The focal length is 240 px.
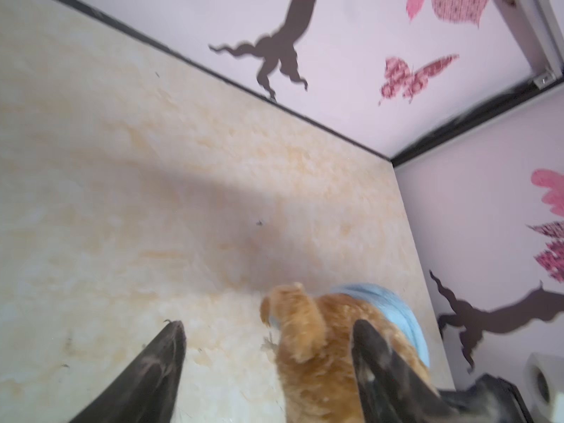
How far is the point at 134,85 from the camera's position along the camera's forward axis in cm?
36.9

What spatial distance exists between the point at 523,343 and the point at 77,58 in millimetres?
1068

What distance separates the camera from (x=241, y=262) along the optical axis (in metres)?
0.392

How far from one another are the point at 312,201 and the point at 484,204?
530mm

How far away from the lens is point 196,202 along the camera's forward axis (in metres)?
0.375

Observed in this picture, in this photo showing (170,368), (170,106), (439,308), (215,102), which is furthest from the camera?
(439,308)

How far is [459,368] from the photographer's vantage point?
28.03 inches

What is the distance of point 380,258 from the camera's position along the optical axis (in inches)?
25.05

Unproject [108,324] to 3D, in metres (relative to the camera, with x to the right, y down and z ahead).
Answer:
(-0.202, 0.122, 0.265)

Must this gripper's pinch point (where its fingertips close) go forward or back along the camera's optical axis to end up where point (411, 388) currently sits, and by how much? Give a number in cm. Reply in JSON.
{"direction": "back", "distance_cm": 2.3}

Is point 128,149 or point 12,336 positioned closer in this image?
point 12,336

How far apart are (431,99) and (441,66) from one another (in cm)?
11.1

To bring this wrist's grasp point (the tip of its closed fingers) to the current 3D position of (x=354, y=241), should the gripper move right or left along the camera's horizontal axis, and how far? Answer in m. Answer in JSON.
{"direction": "right", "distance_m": 0.182}

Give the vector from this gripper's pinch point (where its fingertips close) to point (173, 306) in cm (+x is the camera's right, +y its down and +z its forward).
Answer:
(-13.8, 7.2, 21.6)

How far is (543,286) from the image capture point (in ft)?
1.998

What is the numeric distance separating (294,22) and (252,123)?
201 millimetres

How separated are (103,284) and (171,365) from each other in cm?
26.0

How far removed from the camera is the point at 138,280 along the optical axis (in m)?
0.295

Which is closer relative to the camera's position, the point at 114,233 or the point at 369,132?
the point at 114,233

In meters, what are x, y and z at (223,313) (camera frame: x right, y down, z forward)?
(-0.088, 0.140, 0.348)

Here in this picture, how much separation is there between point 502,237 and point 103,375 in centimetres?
89.2

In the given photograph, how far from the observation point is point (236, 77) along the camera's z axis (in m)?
0.529

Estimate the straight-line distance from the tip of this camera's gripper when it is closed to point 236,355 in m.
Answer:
0.293

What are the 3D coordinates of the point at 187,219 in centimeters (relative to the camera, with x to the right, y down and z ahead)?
(-14.8, 1.0, 35.8)

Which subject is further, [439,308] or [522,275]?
[439,308]

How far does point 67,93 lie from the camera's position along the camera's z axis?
30.6 cm

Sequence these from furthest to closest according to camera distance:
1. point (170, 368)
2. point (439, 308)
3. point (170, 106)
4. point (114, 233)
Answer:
point (439, 308)
point (170, 106)
point (114, 233)
point (170, 368)
